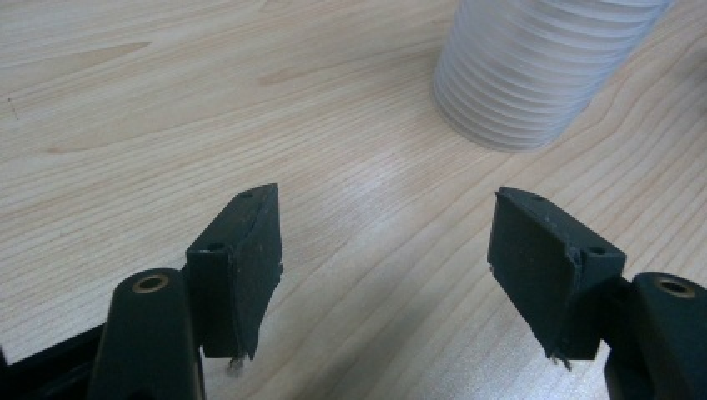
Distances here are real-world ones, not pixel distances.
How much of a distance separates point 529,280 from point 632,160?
0.449 ft

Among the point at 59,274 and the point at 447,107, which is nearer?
the point at 59,274

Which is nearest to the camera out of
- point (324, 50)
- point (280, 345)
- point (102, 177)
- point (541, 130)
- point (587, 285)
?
point (587, 285)

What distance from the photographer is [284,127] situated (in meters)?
0.16

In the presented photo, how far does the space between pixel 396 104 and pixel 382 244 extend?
77 millimetres

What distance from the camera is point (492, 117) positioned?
6.07 inches

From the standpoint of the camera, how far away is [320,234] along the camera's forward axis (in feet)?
0.44

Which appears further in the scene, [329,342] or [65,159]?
[65,159]

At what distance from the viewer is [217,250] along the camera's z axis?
6.7 cm

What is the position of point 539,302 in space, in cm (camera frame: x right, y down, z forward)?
(4.1, 2.3, 8.0)

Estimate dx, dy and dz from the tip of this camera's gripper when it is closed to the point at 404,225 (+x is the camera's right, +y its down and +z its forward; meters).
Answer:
(0.010, 0.002, 0.027)

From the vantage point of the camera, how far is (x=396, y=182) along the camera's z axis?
0.498 ft

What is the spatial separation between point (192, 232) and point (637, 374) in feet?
0.42

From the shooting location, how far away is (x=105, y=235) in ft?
0.41

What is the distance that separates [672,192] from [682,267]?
41 mm

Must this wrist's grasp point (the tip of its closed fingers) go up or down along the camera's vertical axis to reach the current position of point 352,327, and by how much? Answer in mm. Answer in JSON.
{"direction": "down", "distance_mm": 34}

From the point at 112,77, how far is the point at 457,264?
0.17 m

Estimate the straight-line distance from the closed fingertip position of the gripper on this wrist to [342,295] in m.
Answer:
0.03

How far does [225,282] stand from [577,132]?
18.5 cm

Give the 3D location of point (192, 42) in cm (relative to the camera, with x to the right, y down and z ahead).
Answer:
(-8.3, -8.2, 18.6)

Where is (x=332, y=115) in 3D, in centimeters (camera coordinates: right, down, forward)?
(-1.0, -3.9, 16.9)

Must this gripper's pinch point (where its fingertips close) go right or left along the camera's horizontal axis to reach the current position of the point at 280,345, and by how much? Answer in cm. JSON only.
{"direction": "left", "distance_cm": 3.2}

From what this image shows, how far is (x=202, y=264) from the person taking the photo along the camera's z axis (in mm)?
67

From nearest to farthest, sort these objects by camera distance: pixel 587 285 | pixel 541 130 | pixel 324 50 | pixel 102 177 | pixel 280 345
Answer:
pixel 587 285 < pixel 280 345 < pixel 102 177 < pixel 541 130 < pixel 324 50

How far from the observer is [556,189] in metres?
0.16

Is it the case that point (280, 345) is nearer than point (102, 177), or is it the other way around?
point (280, 345)

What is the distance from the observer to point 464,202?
5.89 inches
